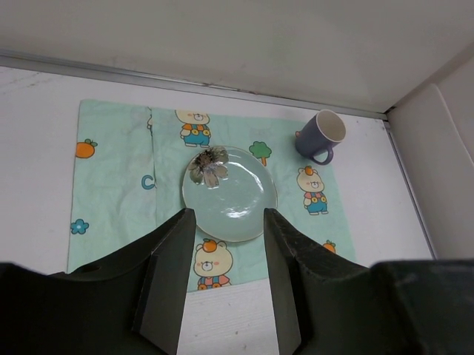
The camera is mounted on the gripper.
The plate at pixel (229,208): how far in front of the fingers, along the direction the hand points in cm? About 23.3cm.
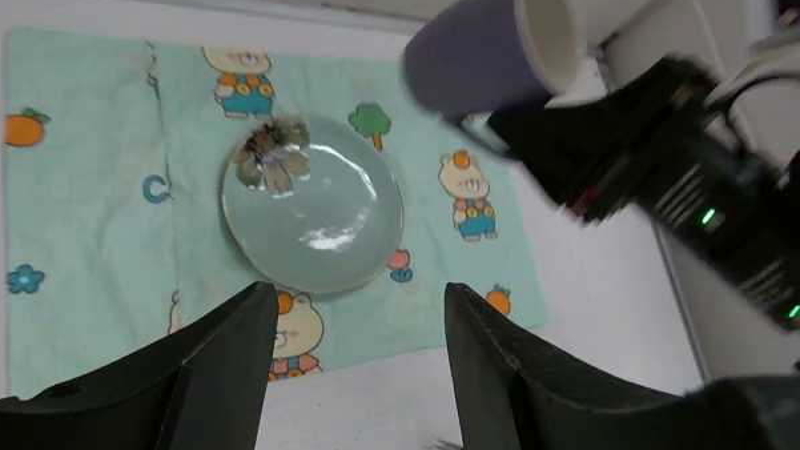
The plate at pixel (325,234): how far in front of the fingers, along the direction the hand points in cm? About 26.7cm.
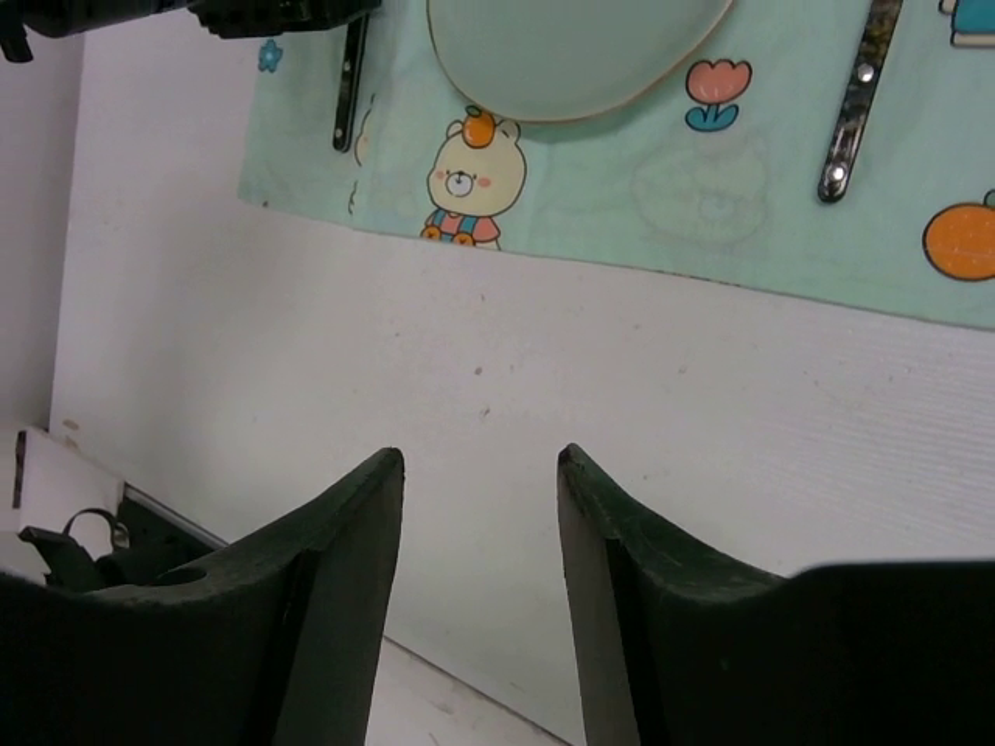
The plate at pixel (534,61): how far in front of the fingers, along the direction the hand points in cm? About 29.4cm.
